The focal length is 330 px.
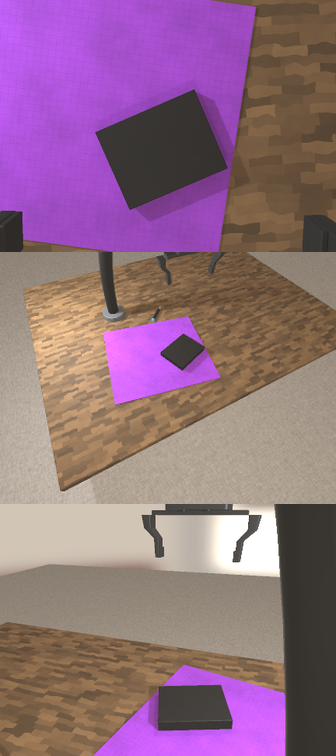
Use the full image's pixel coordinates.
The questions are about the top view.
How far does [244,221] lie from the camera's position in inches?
16.47

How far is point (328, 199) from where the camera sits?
0.419m

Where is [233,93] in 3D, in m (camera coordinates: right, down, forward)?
(0.080, -0.039, 0.406)

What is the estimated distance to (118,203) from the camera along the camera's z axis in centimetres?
41.0

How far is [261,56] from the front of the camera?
0.407 metres

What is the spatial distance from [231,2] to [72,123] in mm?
244

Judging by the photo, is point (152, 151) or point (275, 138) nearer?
point (152, 151)

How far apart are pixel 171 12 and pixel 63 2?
13.0 cm

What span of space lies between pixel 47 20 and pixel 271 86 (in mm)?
284

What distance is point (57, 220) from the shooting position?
0.410 m

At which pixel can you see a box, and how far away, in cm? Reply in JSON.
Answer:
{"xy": [162, 150], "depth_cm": 38.7}

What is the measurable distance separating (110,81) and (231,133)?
0.531ft

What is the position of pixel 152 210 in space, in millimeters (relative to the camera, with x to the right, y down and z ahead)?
(-19, 106, 412)

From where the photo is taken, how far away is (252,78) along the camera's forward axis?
1.338 ft

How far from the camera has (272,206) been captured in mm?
418

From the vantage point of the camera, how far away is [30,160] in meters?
0.405
